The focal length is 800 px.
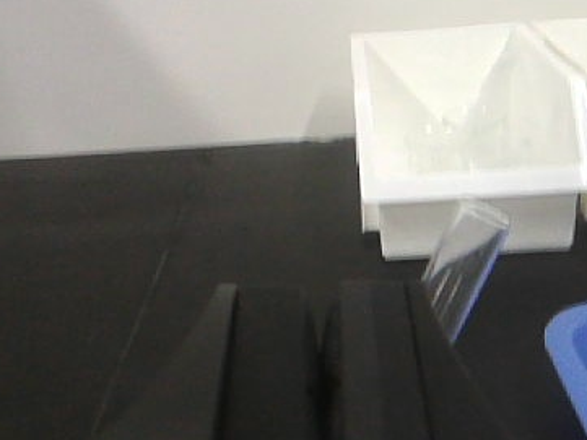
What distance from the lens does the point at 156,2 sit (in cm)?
75.3

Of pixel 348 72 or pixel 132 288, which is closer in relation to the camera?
pixel 132 288

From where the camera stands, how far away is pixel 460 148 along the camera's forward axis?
66.8cm

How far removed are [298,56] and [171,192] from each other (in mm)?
188

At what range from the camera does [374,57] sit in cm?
69.0

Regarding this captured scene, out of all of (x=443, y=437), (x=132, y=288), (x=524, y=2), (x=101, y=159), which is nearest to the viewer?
(x=443, y=437)

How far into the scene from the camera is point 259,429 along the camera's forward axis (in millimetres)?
88

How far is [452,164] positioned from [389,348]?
0.553 metres

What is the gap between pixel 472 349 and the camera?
44.9cm

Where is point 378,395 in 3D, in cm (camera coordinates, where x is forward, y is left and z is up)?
(8.8, -0.9, -1.9)

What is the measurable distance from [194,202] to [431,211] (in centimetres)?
23.1

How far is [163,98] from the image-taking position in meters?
0.793

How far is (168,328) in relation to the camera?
50.1 centimetres

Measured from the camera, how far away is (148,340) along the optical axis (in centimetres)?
49.2

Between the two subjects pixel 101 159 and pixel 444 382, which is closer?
pixel 444 382

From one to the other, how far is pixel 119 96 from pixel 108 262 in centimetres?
26.0

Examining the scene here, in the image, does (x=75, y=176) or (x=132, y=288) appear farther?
(x=75, y=176)

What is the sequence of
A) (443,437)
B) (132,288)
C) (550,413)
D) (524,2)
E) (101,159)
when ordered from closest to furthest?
1. (443,437)
2. (550,413)
3. (132,288)
4. (524,2)
5. (101,159)

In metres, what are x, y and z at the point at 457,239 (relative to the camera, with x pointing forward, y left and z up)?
(0.326, -0.067, -0.008)

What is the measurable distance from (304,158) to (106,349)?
0.313m

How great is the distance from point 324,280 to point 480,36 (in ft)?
0.957

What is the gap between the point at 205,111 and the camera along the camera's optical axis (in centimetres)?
79.6

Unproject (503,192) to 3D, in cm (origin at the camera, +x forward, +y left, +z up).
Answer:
(49.8, -13.1, 1.7)
